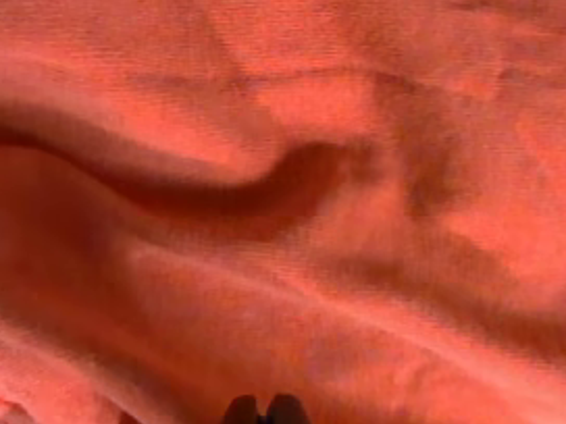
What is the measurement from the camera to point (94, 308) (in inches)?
4.88

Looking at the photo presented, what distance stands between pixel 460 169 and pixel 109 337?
73 millimetres

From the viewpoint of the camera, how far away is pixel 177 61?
11.8 centimetres

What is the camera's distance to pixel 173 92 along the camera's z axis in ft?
0.391

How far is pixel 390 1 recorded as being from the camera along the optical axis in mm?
118

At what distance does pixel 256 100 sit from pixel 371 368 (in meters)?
0.060

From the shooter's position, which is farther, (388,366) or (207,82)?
(388,366)

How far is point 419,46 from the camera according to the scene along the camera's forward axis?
0.399 feet

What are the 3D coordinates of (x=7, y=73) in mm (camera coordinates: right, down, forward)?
(-47, -24, 114)

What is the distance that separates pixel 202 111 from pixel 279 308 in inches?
1.62

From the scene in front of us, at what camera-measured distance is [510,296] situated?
138 millimetres

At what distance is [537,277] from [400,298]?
0.029 meters

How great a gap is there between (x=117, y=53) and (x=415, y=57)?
5.3 cm

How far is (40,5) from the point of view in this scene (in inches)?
4.33

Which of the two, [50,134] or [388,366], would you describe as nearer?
[50,134]

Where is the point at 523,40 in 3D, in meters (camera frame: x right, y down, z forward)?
(0.043, -0.031, 0.122)

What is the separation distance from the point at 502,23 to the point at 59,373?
0.335ft

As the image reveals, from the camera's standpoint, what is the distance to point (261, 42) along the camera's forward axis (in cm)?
11.9

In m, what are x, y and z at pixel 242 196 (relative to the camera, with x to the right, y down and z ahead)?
(-0.008, -0.003, 0.127)

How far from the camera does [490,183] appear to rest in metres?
0.131
